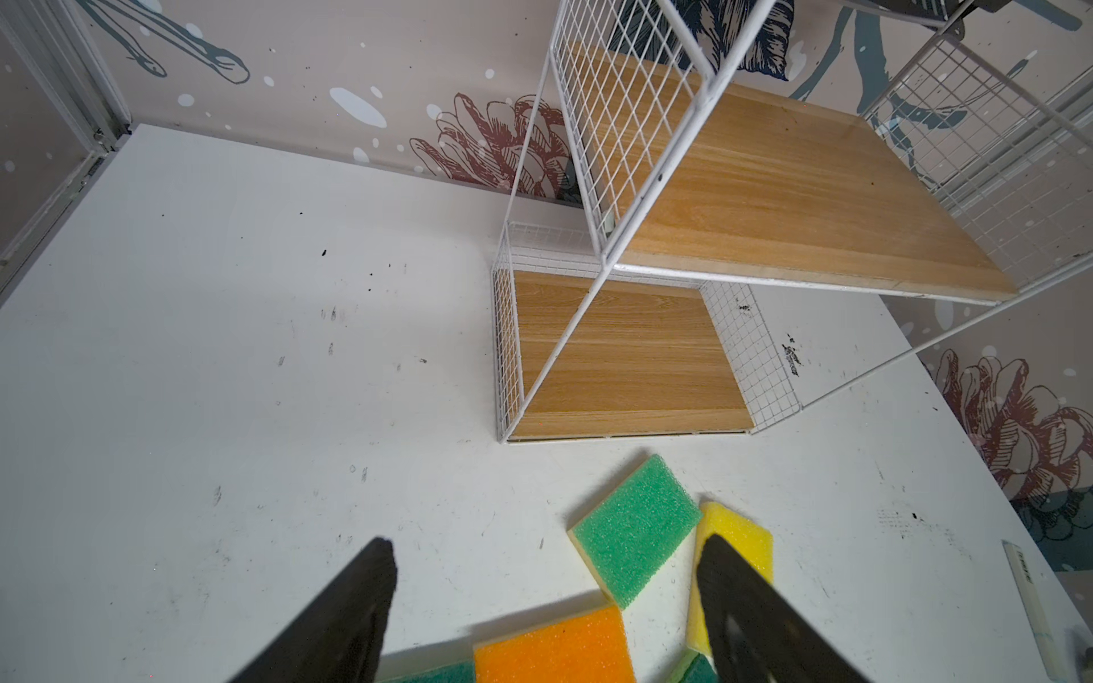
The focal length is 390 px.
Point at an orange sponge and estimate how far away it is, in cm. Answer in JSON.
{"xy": [574, 650], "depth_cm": 28.6}
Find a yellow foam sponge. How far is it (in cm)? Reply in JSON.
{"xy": [753, 542], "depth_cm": 36.7}
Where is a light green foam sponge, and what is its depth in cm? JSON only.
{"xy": [628, 537], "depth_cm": 33.7}
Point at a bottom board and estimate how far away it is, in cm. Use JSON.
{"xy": [639, 375], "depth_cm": 43.5}
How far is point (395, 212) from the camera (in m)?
0.472
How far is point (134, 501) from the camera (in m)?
0.271
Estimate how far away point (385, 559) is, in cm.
9.0
